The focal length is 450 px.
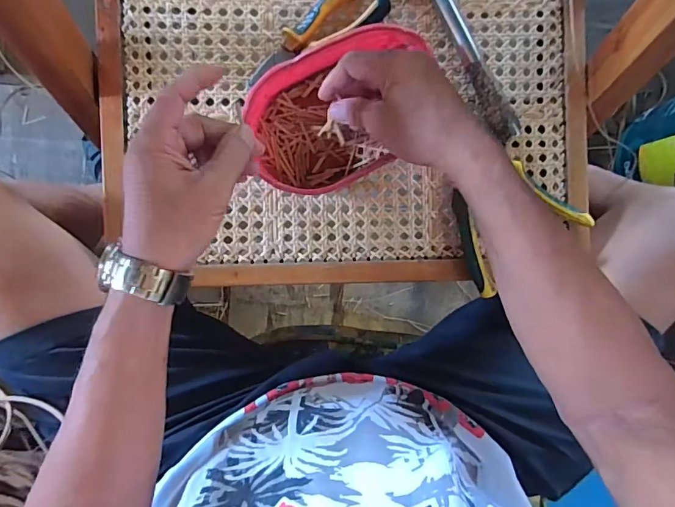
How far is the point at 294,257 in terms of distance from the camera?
1.524 ft

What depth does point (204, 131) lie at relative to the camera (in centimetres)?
33.8

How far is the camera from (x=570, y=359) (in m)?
0.321

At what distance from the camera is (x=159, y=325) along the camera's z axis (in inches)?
12.33

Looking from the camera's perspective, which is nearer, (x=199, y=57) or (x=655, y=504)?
(x=655, y=504)

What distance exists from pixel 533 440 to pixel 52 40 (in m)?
0.576

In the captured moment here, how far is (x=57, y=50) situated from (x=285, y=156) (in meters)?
0.218

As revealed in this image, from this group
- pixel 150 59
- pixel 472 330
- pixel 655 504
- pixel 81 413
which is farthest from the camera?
pixel 472 330

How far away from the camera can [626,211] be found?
1.687ft

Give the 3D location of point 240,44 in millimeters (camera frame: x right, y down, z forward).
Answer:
(-98, -212, 453)

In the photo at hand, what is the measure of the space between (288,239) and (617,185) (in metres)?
0.436

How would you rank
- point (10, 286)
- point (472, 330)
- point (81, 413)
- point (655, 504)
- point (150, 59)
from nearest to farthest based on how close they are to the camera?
point (655, 504) < point (81, 413) < point (10, 286) < point (150, 59) < point (472, 330)

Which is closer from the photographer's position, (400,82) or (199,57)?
(400,82)

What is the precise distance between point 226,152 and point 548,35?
37.8 cm

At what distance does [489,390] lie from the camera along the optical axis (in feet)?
1.543

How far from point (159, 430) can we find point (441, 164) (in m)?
0.290

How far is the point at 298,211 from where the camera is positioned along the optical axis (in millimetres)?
463

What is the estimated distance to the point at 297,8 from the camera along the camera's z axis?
0.457 m

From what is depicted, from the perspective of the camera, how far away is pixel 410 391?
40.5cm

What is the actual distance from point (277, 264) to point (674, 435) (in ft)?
1.129

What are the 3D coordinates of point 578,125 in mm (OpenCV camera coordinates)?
(256, -136, 476)

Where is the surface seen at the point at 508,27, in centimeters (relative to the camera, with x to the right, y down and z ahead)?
(18.2, -24.0, 47.5)
